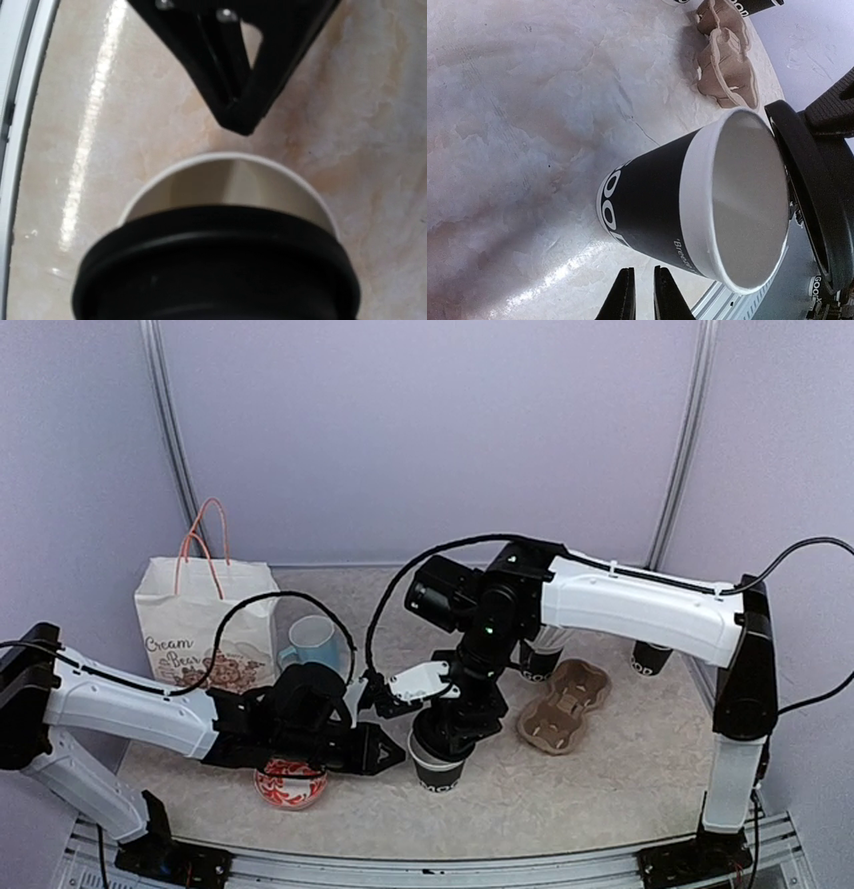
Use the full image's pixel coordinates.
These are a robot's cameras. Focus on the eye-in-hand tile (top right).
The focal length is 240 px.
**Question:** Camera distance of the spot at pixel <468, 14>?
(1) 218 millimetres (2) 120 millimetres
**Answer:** 2

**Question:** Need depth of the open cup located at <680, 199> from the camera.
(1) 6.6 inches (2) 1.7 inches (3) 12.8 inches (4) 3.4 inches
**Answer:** 4

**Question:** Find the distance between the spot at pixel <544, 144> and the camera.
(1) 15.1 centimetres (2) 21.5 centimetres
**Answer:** 1

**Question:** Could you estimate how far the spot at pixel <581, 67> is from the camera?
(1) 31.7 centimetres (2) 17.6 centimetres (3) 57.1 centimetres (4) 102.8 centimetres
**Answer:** 2

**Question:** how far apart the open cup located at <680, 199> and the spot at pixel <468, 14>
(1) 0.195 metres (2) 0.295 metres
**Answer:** 1

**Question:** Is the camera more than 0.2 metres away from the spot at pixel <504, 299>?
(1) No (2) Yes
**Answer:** 1

